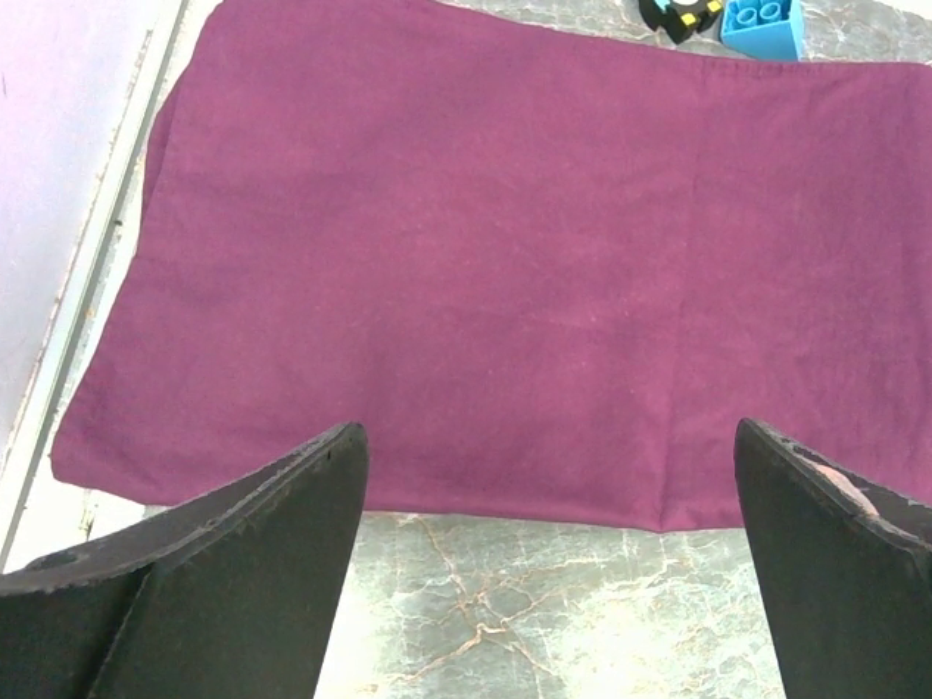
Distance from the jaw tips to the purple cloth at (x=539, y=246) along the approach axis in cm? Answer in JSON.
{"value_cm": 20.5}
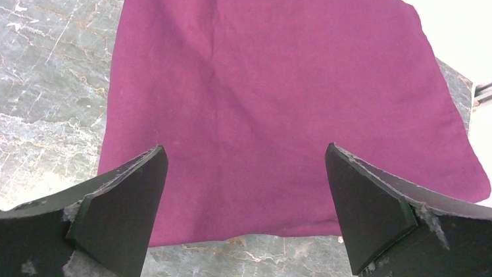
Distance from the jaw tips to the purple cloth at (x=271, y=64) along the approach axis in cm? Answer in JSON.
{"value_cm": 16.5}
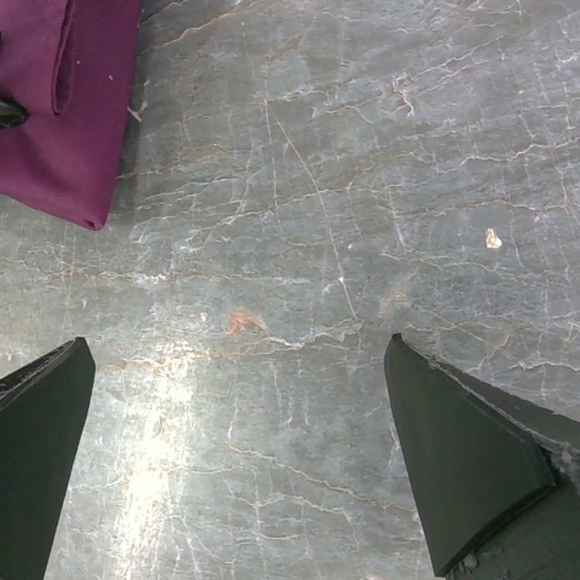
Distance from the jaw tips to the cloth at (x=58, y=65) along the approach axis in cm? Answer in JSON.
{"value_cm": 14.2}
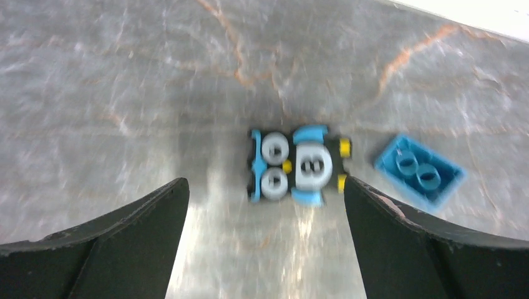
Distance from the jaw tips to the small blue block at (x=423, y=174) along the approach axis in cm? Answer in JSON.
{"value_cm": 2.2}
